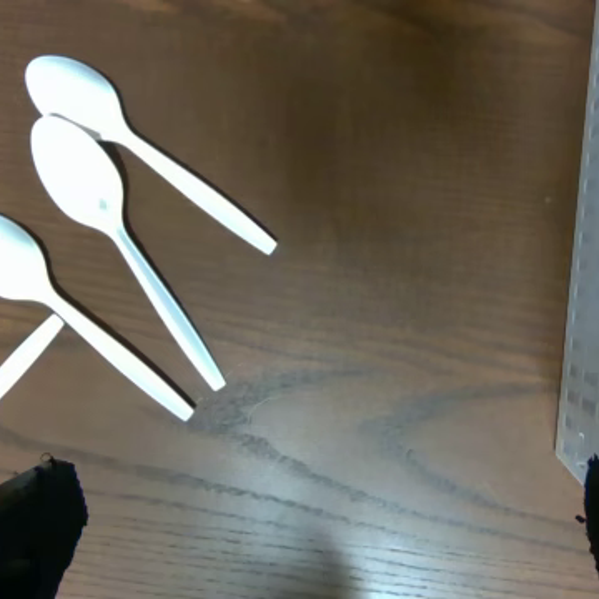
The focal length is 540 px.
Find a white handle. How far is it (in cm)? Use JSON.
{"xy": [177, 321], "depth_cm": 29.3}
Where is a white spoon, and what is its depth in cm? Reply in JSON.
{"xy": [80, 177], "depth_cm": 28.5}
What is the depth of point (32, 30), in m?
0.292
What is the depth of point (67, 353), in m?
0.296
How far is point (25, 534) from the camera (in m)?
0.080
